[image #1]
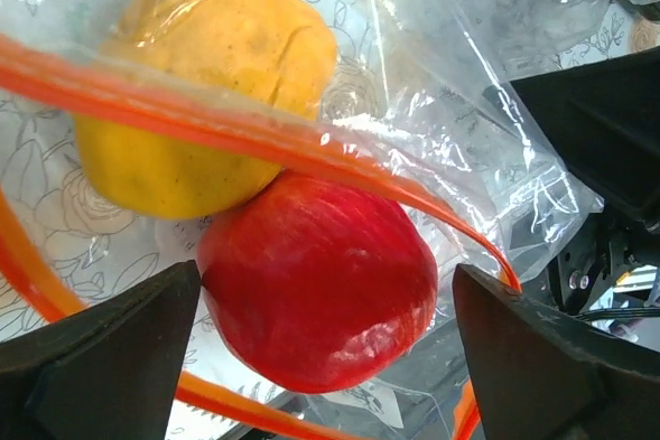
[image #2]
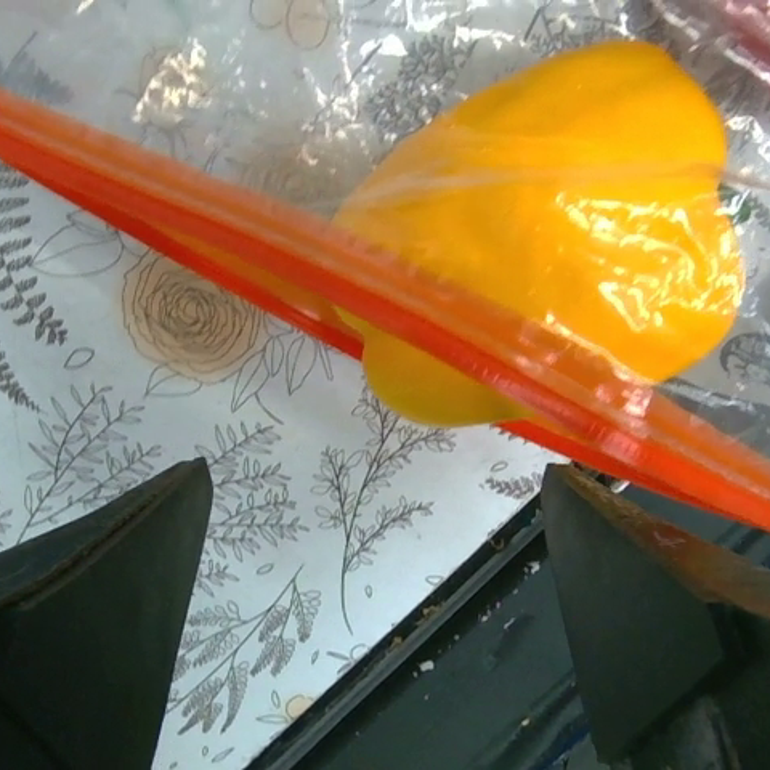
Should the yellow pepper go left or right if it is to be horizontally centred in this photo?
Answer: left
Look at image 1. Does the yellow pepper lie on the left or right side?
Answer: left
